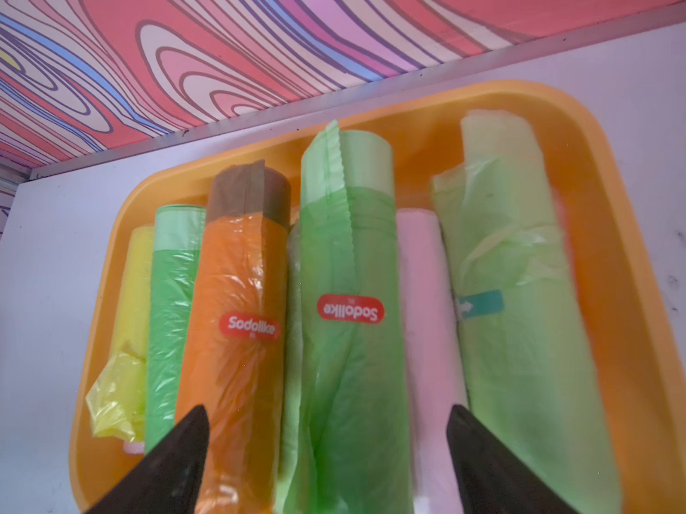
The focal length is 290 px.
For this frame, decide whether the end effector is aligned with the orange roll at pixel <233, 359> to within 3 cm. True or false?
false

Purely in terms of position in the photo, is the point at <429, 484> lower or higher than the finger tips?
In the photo, the point at <429, 484> appears lower than the finger tips.

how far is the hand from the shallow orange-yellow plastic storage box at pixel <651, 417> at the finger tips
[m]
Looks like 0.137 m.

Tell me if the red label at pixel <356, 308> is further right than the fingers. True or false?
true

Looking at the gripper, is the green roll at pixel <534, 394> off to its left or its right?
Confirmed: right.

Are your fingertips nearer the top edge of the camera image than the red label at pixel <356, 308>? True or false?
False.

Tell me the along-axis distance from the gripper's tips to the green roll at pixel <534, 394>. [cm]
Estimated 1.8 cm.

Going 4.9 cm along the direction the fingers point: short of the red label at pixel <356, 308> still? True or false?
false

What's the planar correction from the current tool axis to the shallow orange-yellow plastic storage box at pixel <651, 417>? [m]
It's 0.134 m to the right and 0.021 m down in the gripper's frame.

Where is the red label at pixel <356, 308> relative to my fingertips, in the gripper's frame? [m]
Measured from the fingertips in the gripper's frame, the red label at pixel <356, 308> lies 0.011 m to the right, 0.022 m up and 0.028 m forward.

